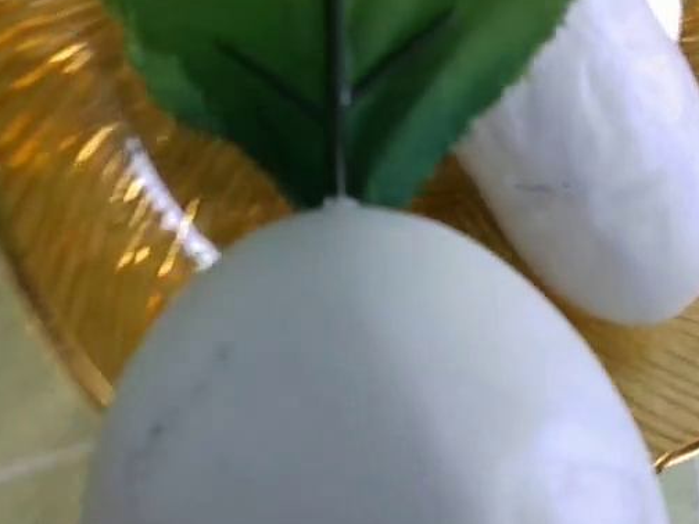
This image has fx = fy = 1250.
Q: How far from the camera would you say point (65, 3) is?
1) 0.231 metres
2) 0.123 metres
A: 1) 0.231 metres
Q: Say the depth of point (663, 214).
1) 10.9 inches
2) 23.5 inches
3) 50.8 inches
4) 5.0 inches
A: 1) 10.9 inches
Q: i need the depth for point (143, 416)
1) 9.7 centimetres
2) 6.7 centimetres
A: 1) 9.7 centimetres
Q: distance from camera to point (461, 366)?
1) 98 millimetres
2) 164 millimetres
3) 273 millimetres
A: 1) 98 millimetres
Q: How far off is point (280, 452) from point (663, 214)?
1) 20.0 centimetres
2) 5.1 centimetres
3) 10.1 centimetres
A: 1) 20.0 centimetres
